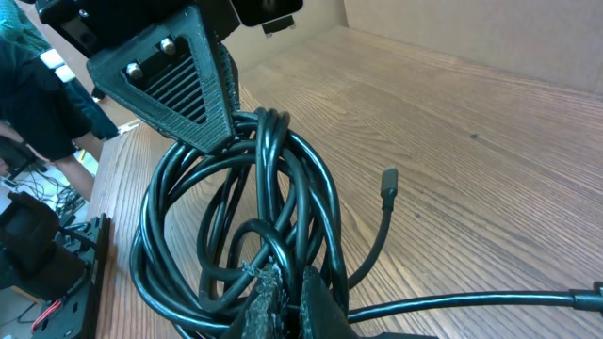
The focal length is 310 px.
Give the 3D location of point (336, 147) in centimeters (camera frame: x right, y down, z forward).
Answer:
(6.4, -3.4, 51.8)

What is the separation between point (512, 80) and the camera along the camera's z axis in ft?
1.654

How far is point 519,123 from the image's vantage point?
0.428 meters

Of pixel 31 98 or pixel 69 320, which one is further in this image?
pixel 31 98

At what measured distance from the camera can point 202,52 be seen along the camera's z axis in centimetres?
15.1

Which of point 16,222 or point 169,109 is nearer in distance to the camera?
point 169,109

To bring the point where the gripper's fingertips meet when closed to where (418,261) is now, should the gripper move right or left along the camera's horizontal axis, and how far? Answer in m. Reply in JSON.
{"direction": "right", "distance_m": 0.129}

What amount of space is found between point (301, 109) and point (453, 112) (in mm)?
295

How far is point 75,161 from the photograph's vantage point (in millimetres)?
1917

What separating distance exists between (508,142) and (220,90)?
1.362 feet

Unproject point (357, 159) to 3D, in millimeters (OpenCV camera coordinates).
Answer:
(92, -13, 479)

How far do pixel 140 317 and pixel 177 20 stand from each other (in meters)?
0.377

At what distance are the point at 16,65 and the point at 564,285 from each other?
2111mm

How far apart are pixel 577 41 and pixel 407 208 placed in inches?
13.24

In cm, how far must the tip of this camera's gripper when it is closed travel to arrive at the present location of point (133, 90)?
12.5

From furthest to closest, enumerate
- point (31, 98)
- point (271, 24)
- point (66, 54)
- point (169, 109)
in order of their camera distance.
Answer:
point (31, 98), point (66, 54), point (271, 24), point (169, 109)

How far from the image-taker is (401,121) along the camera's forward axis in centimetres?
51.5

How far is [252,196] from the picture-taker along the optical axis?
489 mm

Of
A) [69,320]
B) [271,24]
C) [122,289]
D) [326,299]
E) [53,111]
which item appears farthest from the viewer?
[53,111]

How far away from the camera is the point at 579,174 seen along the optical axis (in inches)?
13.49

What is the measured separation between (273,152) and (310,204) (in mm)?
27

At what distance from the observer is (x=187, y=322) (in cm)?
11.5

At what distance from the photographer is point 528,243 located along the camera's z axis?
305 millimetres

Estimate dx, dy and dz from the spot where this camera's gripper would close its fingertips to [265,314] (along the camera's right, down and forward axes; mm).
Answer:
(-7, -4, -31)

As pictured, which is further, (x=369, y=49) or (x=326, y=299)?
(x=369, y=49)

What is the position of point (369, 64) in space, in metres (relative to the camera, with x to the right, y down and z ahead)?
(0.165, -0.240, 0.710)

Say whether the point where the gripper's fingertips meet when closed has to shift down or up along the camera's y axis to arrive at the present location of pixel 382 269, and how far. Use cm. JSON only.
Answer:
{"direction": "down", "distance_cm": 7.7}
